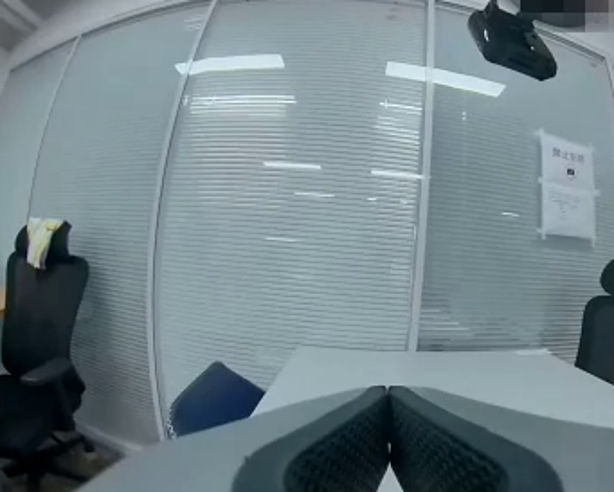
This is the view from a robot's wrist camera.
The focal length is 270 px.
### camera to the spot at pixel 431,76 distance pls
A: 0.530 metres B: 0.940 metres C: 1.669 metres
B

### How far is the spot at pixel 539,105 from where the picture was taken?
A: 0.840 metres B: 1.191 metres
A

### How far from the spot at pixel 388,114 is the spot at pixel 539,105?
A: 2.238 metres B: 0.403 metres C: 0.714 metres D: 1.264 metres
C

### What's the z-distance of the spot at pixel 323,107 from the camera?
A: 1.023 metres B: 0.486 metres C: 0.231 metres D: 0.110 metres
A

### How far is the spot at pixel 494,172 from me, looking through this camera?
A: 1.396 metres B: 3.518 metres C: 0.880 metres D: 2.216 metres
C

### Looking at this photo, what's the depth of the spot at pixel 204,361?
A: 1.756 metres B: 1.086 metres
B

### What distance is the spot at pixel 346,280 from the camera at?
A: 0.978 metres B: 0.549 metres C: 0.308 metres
A

